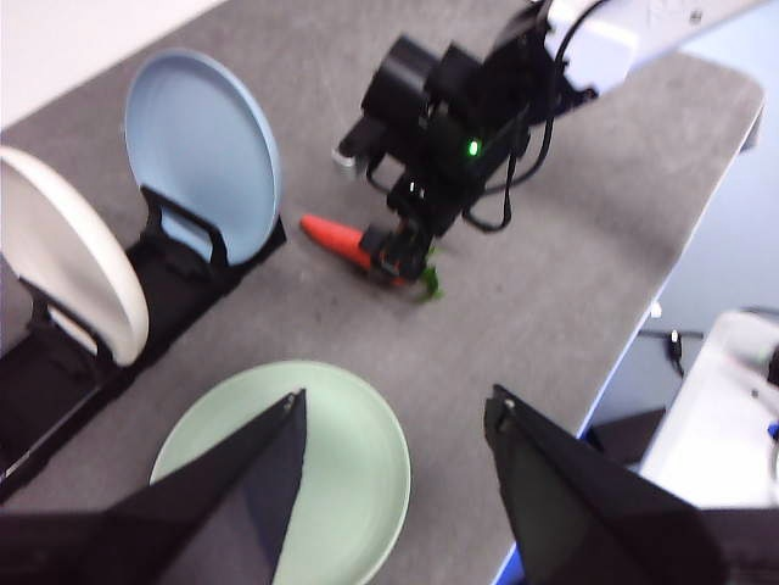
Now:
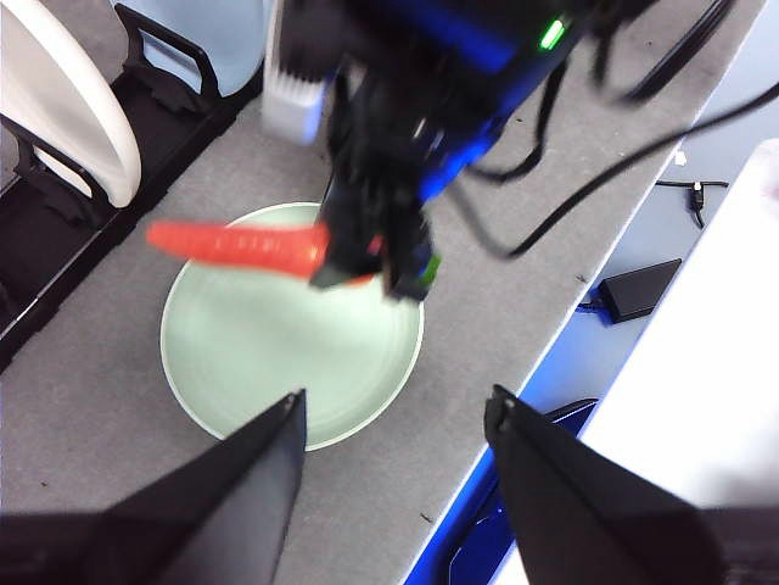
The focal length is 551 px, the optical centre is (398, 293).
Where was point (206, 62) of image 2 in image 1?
[218, 236]
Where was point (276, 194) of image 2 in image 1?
[273, 351]
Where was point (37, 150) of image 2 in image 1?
[50, 309]
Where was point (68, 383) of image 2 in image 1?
hidden
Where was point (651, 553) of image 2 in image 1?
on the gripper
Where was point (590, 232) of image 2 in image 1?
[569, 393]
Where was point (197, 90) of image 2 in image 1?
[207, 259]
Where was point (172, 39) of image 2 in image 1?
[189, 215]
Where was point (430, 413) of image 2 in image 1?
[416, 584]
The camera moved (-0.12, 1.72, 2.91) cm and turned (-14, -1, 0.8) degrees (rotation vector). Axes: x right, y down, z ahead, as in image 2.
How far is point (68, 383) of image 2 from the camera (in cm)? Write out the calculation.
Same point in image 1: hidden, so can't triangulate
Depth ≈ 43.5 cm
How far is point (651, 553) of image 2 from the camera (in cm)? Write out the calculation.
Same point in image 1: it moves with the camera, so can't triangulate
Depth ≈ 6.4 cm
